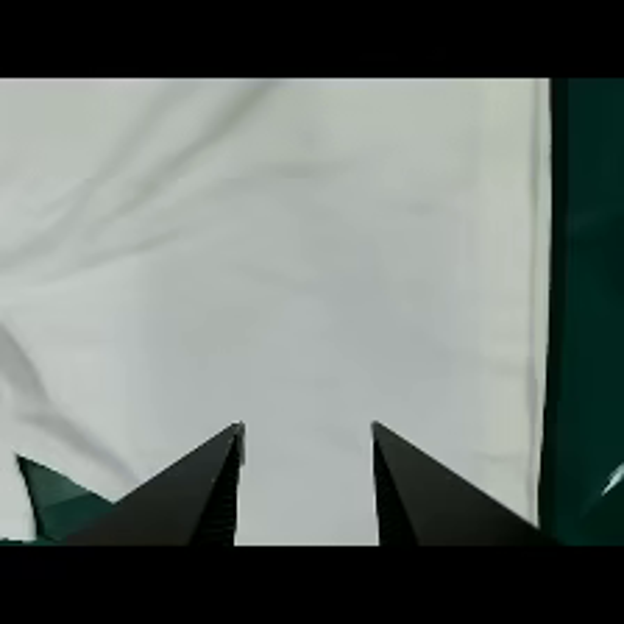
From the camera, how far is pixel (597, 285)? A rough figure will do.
260 mm.

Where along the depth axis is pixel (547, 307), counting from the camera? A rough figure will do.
Somewhere near 271 mm.

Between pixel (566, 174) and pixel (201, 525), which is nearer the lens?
That's pixel (201, 525).

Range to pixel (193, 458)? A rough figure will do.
The depth is 142 mm.

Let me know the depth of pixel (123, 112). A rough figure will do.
About 376 mm.

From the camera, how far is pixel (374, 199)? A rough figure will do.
It's 304 mm away.

